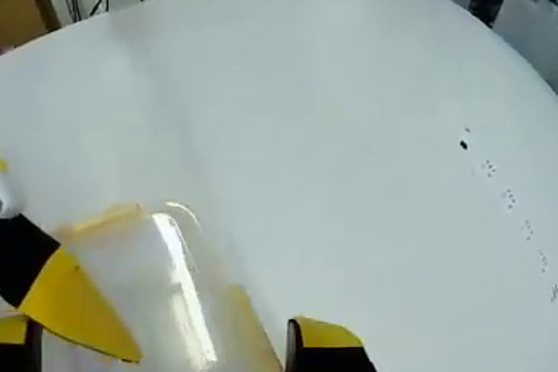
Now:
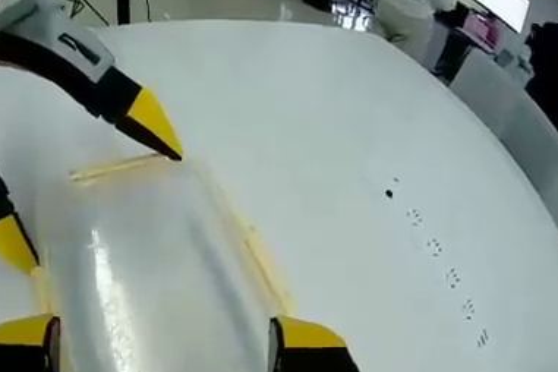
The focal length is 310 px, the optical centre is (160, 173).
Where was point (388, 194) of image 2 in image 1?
[463, 145]
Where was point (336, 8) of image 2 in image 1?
out of view
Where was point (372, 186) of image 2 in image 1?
[444, 140]
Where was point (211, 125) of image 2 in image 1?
[281, 88]
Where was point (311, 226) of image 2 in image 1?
[398, 185]
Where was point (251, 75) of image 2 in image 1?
[307, 32]
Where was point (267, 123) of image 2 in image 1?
[336, 81]
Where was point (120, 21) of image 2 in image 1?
out of view
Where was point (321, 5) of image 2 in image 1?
out of view
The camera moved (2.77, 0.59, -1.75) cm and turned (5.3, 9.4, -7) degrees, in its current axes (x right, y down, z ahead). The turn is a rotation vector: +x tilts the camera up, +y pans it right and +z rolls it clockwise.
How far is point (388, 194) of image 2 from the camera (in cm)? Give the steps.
Same point in image 1: (463, 145)
Lens distortion: too large to triangulate
Depth by eye: about 27.8 cm
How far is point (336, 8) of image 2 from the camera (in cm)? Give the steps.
Same point in image 1: out of view, so can't triangulate
Depth by eye: about 314.4 cm
